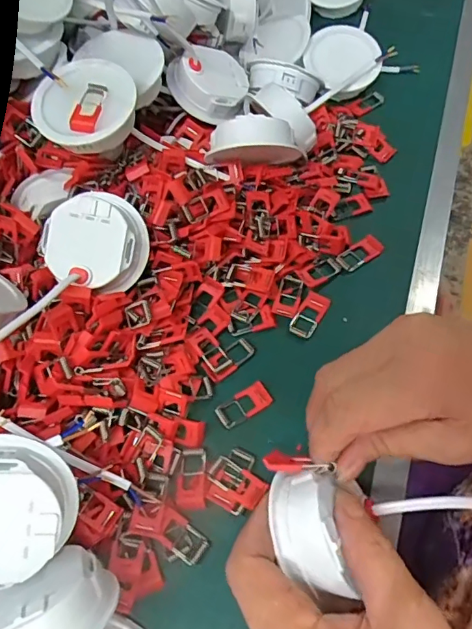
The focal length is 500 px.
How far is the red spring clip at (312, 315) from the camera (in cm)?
36.2
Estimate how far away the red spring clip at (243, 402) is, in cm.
33.1
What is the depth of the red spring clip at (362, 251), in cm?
38.6
